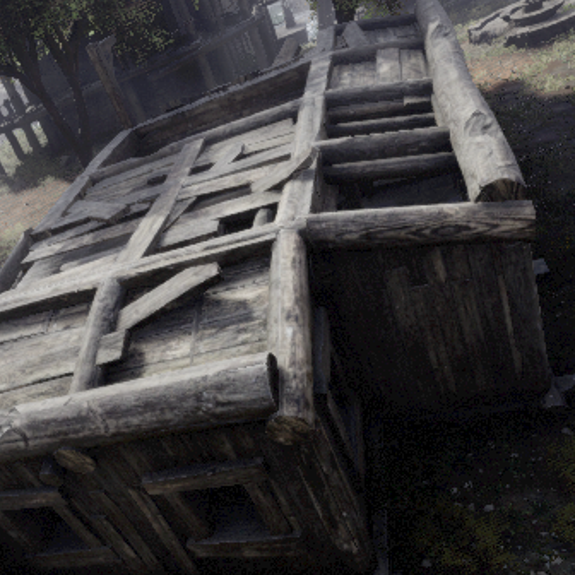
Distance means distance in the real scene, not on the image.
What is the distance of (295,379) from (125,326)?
7.82ft

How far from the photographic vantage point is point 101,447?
506 centimetres

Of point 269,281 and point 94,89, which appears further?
point 94,89

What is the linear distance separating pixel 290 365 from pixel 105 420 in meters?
1.77

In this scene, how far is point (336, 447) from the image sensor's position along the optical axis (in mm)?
5594

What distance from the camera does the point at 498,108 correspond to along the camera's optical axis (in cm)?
1684

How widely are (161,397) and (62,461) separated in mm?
1443

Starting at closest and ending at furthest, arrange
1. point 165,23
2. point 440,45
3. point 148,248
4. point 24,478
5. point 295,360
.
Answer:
1. point 295,360
2. point 24,478
3. point 148,248
4. point 440,45
5. point 165,23

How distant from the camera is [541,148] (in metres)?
14.1

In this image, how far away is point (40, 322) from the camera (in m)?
6.83

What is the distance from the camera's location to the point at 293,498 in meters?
5.14

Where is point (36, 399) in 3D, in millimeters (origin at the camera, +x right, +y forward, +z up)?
(-2802, 5801, -1257)

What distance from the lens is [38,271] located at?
8143 millimetres

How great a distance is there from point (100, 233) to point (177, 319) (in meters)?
3.14

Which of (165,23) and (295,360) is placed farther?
(165,23)

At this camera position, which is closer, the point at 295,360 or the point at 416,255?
the point at 295,360

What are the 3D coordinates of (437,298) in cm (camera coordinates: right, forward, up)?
(171, 656, -19)

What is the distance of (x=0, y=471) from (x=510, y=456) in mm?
6049

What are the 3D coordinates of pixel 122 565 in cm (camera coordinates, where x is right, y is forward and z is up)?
(-207, 622, -348)

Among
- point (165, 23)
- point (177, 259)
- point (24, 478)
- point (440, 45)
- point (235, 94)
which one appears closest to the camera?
point (24, 478)

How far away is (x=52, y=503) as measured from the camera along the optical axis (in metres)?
5.54

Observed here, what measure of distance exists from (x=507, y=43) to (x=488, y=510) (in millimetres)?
18923

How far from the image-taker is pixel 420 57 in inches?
438
